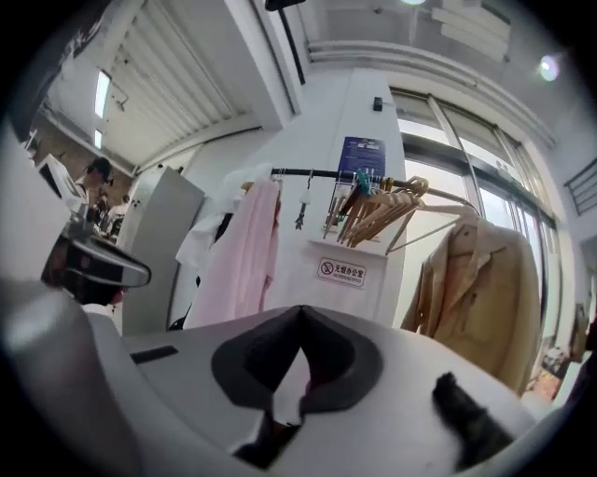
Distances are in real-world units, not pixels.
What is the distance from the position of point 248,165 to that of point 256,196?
1.071m

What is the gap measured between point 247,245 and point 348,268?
22.98 inches

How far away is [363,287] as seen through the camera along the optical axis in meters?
0.660

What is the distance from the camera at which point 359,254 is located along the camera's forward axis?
0.703 metres

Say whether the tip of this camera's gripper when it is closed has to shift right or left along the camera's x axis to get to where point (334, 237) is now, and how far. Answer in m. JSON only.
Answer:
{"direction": "right", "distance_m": 0.190}

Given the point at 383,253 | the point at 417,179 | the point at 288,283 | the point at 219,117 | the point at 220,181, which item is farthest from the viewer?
the point at 219,117

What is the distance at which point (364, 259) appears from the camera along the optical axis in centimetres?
69.1

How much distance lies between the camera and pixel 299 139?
42.59 inches

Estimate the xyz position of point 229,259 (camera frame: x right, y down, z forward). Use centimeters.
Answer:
(-13.1, 4.2, 24.7)

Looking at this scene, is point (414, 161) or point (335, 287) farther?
point (414, 161)

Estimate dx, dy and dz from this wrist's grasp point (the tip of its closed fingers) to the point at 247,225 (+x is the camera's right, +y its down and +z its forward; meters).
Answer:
(-0.097, -0.076, 0.164)

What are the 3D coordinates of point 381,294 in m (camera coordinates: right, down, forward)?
(0.404, 0.284, 0.608)

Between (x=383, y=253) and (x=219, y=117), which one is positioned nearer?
(x=383, y=253)

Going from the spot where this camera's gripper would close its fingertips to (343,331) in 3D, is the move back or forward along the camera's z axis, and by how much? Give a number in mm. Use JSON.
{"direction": "back", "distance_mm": 46}

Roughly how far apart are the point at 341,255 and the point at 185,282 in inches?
49.05

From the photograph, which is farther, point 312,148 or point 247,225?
point 312,148

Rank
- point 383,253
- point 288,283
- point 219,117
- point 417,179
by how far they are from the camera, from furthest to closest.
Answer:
point 219,117 → point 288,283 → point 383,253 → point 417,179

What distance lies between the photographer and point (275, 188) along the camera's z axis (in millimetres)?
351

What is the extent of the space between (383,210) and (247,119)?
6.264ft

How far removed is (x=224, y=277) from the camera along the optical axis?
23.7 cm

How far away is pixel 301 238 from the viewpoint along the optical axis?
0.800 meters

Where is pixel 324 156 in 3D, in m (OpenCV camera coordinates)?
(0.179, -0.591, 0.945)

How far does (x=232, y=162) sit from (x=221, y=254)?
134.7 centimetres

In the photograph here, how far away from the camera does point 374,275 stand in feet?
2.157

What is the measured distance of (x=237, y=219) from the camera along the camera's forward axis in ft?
0.911

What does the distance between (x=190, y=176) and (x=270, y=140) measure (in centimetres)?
110.1

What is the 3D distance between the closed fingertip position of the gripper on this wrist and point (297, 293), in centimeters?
67.3
